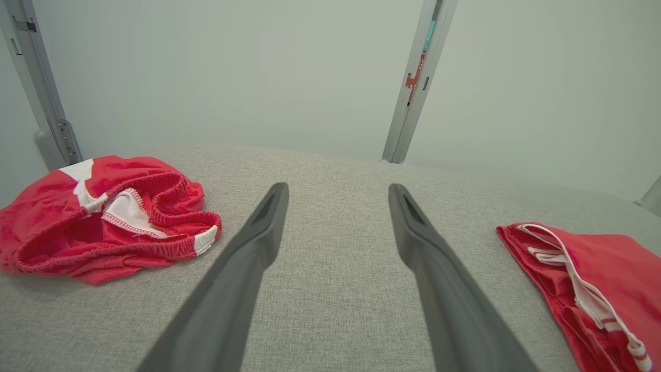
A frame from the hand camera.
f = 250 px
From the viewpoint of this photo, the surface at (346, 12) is 601 mm away.
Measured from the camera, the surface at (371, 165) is 449 mm away.
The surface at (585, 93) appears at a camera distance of 695 mm.
